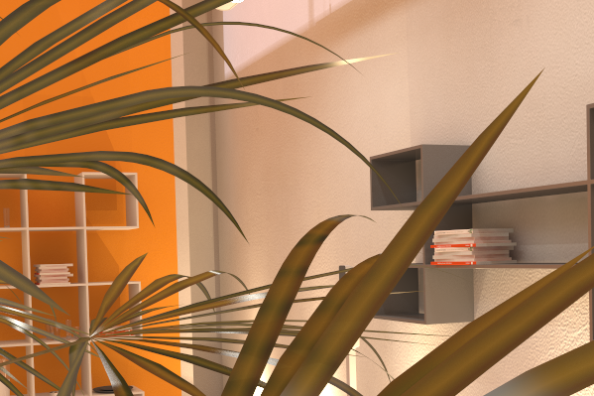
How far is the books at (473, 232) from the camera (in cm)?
368.4
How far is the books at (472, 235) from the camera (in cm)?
368.2
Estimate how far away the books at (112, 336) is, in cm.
640.5
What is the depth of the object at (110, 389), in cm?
646.2
